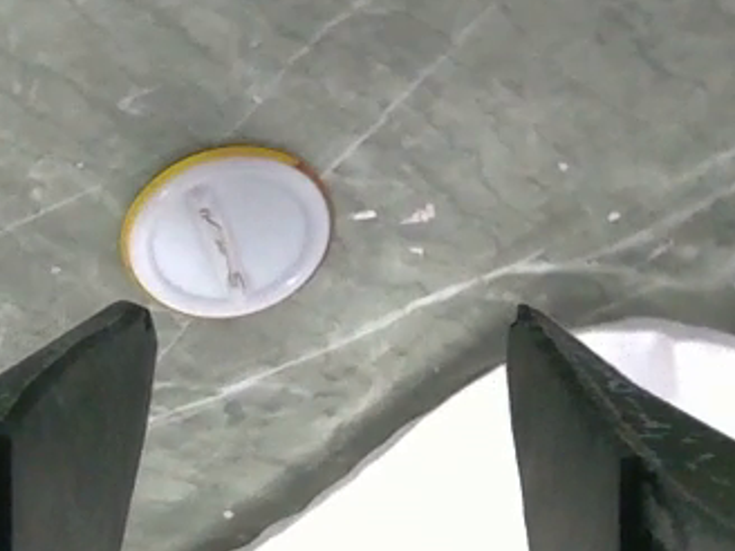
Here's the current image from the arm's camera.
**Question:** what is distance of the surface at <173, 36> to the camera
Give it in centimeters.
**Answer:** I'd estimate 16.8 cm.

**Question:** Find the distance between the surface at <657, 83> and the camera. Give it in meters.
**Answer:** 0.206 m.

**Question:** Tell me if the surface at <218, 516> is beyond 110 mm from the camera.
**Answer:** Yep.

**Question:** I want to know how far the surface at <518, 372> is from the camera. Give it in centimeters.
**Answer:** Close to 13.2 cm.

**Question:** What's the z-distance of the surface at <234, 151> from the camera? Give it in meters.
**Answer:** Around 0.185 m.

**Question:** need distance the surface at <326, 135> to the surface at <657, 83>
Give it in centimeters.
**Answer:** About 7.4 cm, straight-line.

